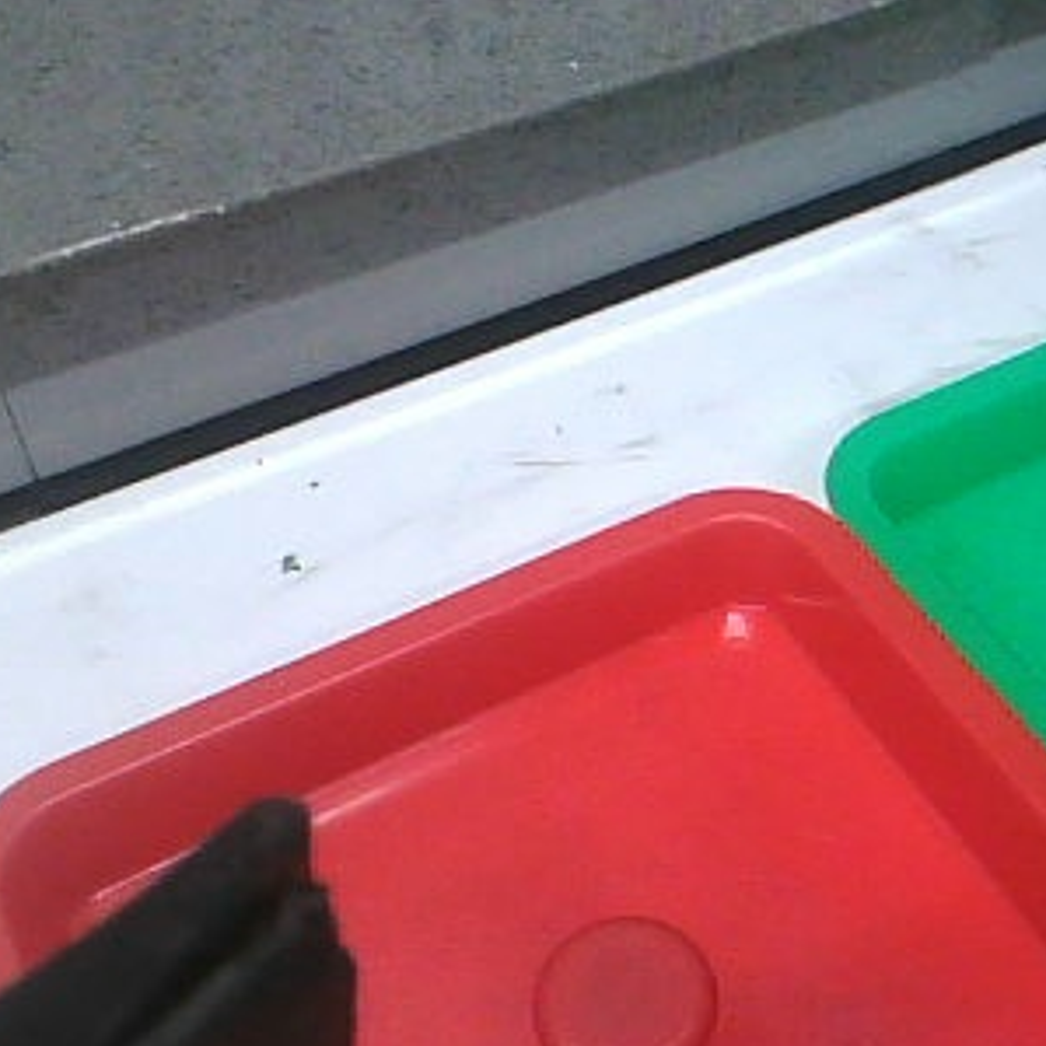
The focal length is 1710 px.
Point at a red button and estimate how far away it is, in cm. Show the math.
Location: (624, 995)
Endpoints: (536, 1005), (715, 1005)
Apparent size = 715 - 536 = 179 px
Actual size: about 3.7 cm
Depth = focal length * actual size / apparent size = 1710 * 3.7 / 179 = 35.3 cm
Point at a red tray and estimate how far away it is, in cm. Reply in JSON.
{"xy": [687, 718], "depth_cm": 49.9}
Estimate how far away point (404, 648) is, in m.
0.480
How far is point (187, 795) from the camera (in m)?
0.462
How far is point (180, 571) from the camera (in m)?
0.542
